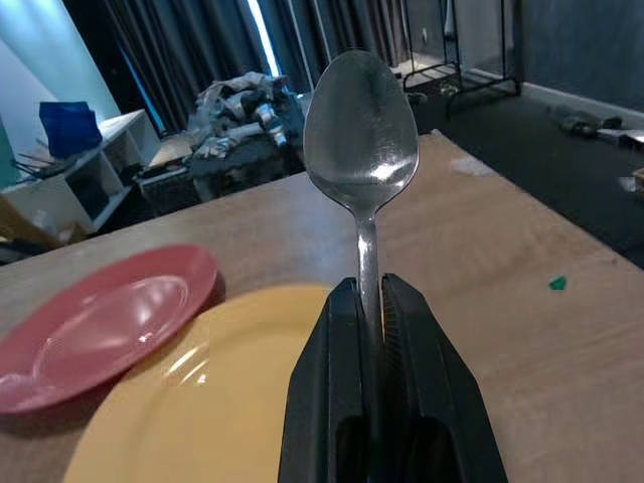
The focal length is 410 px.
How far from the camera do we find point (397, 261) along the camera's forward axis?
331 mm

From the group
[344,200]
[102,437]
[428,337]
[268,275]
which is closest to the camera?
[428,337]

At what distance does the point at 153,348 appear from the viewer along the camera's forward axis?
0.293 metres

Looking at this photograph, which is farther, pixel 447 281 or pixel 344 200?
pixel 447 281

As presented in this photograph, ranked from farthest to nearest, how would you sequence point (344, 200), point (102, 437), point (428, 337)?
point (102, 437) > point (344, 200) > point (428, 337)

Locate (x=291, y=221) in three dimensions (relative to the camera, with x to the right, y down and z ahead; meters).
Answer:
(-0.033, -0.016, 0.449)

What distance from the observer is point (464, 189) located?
40.1 cm

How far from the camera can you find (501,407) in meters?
0.205

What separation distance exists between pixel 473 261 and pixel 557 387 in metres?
0.115

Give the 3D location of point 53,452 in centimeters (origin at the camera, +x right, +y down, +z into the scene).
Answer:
(-17.0, 13.8, 26.4)

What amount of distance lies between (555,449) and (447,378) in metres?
0.155

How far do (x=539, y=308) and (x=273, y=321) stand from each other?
176mm

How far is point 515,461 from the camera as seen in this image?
0.598ft

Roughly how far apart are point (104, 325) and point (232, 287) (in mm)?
118

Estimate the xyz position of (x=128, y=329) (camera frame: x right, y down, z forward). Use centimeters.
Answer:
(-16.5, 8.0, 35.2)

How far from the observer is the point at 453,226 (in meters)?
0.351

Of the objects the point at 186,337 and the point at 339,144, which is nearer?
the point at 339,144

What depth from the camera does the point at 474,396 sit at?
6.9 centimetres

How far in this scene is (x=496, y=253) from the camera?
30.5 centimetres

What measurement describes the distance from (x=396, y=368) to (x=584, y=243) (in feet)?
0.894

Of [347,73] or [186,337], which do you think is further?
[186,337]

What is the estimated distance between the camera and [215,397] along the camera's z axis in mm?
260

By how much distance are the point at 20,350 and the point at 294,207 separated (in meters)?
0.290
